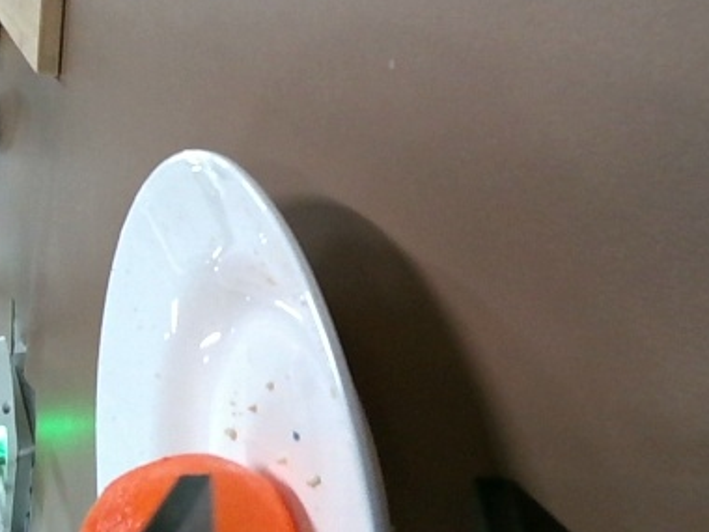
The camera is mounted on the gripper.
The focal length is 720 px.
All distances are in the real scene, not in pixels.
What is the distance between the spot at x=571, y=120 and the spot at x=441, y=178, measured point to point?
~0.040 metres
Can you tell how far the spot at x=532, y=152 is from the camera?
~0.142 metres
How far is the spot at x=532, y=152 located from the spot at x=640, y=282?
~0.036 metres
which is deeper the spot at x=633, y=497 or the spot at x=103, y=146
the spot at x=103, y=146
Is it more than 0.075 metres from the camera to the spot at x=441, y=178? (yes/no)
yes
